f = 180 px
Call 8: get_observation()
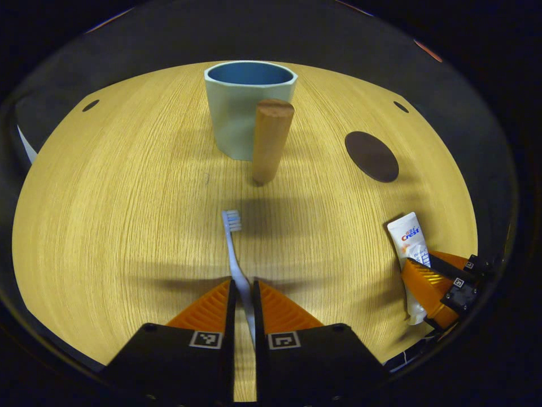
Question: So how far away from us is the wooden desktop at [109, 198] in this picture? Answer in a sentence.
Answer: The camera's distance to the wooden desktop at [109, 198] comes out to 6.3 inches.

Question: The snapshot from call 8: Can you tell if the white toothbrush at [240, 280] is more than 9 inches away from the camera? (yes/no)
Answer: No

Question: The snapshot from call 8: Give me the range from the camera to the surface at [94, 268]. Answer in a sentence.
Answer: Along the camera's viewing axis, the surface at [94, 268] is 4.8 inches out.

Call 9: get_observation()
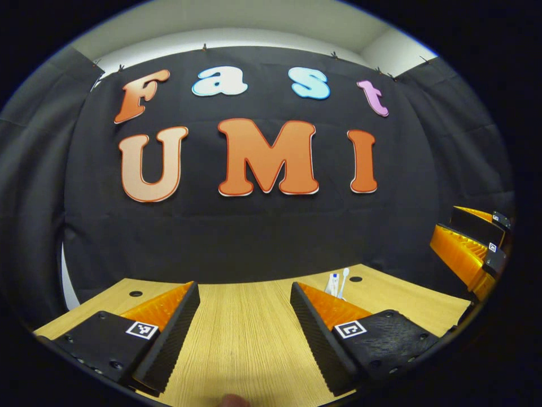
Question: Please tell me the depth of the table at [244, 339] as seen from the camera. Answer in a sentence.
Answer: In camera coordinates, the table at [244, 339] has a depth of 12.9 inches.

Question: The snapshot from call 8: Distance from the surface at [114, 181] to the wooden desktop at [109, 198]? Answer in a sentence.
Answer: The Euclidean distance from the wooden desktop at [109, 198] to the surface at [114, 181] measures 1.1 inches.

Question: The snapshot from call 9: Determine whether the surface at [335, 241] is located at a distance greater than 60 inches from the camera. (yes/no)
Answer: No

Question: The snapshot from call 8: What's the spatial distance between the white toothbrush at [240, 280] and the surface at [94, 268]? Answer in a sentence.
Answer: The vector from the white toothbrush at [240, 280] to the surface at [94, 268] has a length of 7.1 inches.

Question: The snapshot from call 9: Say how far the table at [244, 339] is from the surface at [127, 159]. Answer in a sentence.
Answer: Between the table at [244, 339] and the surface at [127, 159], the distance is 31.4 inches.

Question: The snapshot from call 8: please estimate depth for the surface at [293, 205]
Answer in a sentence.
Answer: Looking through the camera, the surface at [293, 205] is about 7.6 inches away.

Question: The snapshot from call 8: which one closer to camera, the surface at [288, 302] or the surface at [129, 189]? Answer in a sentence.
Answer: Comparing how far the surface at [288, 302] and the surface at [129, 189] are from the camera, the nearer is the surface at [288, 302].

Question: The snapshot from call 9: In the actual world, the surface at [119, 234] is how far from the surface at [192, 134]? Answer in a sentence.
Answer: The distance from the surface at [119, 234] to the surface at [192, 134] is 21.3 inches.

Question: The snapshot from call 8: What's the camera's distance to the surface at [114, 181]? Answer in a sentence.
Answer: From where the picture was taken, the surface at [114, 181] is about 6.7 inches away.

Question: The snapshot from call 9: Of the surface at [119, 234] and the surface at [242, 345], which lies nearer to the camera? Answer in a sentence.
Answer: Of the surface at [119, 234] and the surface at [242, 345], the lower depth value goes to the surface at [242, 345].

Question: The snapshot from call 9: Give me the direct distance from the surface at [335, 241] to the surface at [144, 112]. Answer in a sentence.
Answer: Going straight from the surface at [335, 241] to the surface at [144, 112] covers 39.9 inches.

